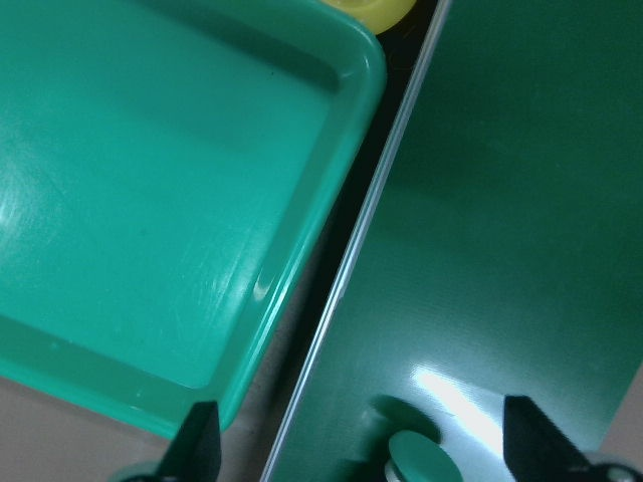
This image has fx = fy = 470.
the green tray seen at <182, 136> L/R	left
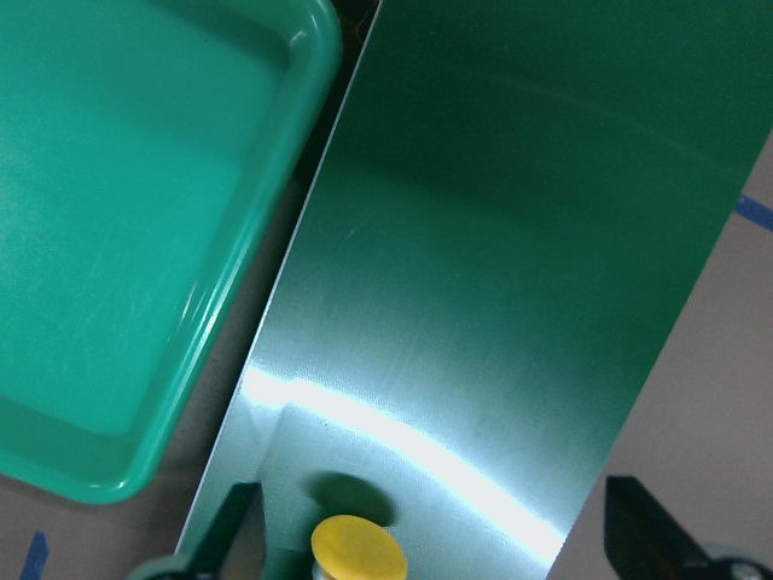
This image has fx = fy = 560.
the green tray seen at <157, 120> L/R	left
